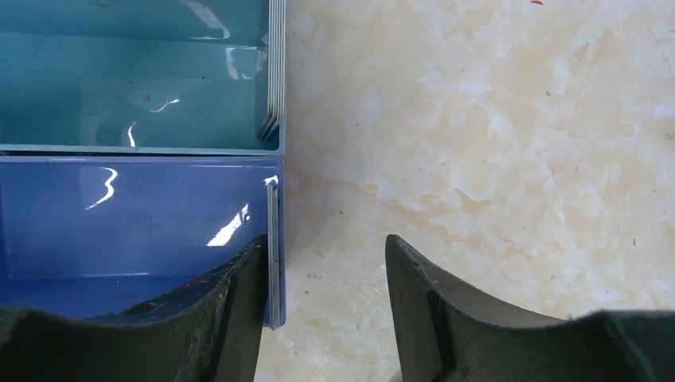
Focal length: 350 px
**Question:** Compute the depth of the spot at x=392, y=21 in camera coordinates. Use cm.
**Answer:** Close to 22.0cm.

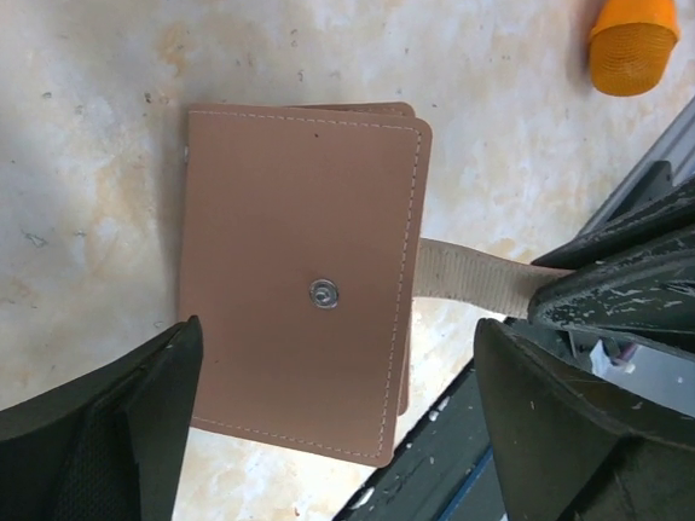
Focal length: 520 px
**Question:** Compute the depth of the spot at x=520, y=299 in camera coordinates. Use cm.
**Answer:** Close to 15.6cm.

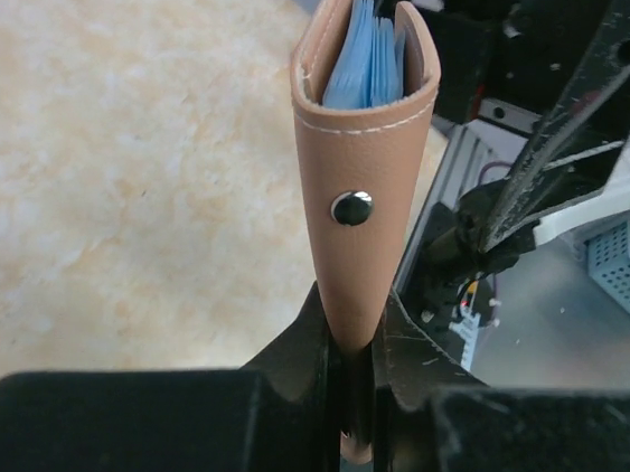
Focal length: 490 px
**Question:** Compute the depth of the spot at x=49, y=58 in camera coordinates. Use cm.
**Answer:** Close to 46.2cm.

